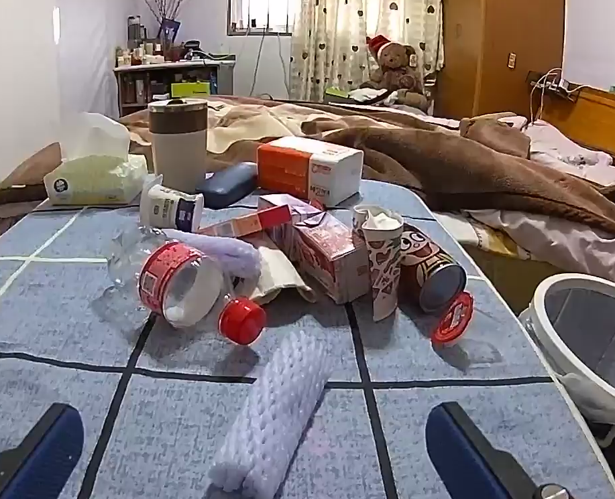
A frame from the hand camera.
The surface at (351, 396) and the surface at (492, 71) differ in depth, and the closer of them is the surface at (351, 396).
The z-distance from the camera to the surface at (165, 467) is 18.6 centimeters.
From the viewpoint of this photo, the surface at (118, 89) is 236.5 centimeters away.
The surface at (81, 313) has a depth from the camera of 30.0 centimeters.
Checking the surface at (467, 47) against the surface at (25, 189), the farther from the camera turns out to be the surface at (467, 47).
